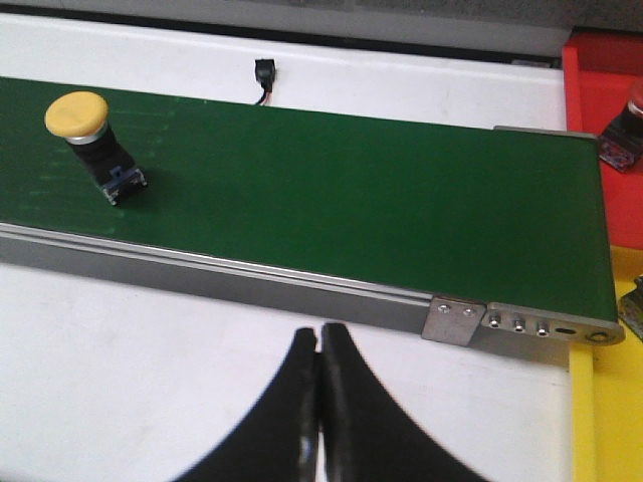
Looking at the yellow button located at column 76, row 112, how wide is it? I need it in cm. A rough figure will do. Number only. 4
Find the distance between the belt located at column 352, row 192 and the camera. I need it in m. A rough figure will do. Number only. 0.36
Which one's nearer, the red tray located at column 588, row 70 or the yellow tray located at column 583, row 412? yellow tray
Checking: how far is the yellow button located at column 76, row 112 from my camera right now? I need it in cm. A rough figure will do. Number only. 31
